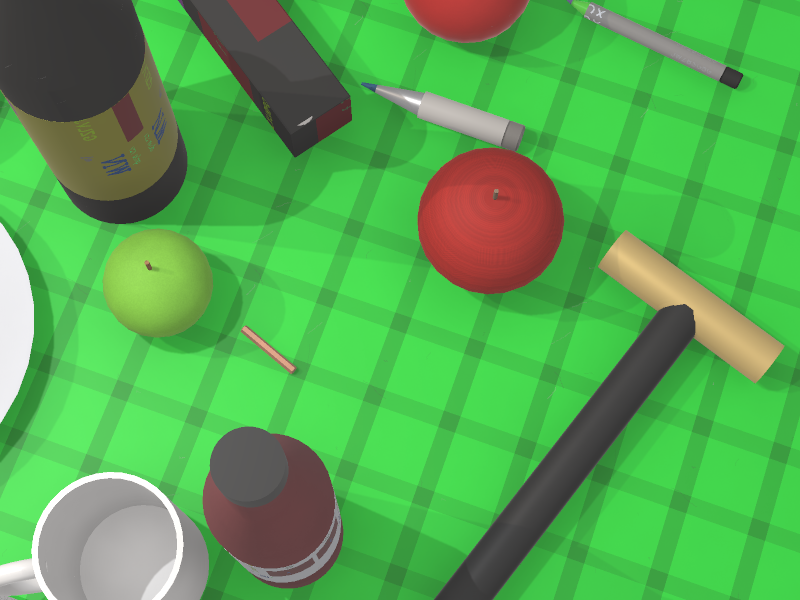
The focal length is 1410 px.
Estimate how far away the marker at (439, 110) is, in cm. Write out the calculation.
Actual span ~ 10.2 cm
Edges: (361, 83), (521, 139)
Apparent span = sqrt((521 - 361)**2 + (139 - 83)**2) = 170 px
Depth = focal length * actual span / apparent span = 1410 * 10.2 / 170 = 84.6 cm
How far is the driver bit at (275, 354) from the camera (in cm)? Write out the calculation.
Actual span ~ 3.8 cm
Edges: (243, 328), (294, 370)
Apparent span = sqrt((294 - 243)**2 + (370 - 328)**2) = 66 px
Depth = focal length * actual span / apparent span = 1410 * 3.8 / 66 = 81.2 cm
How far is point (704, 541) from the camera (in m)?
0.78
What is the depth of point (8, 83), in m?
0.65
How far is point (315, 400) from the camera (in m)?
0.80
